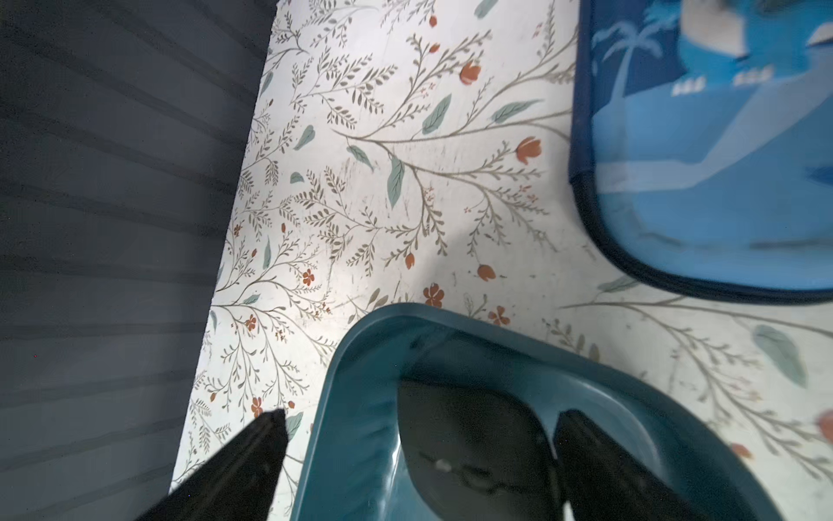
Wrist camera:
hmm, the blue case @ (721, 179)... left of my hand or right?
right
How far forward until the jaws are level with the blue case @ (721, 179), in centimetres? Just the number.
4.6
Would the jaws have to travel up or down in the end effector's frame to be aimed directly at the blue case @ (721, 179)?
up
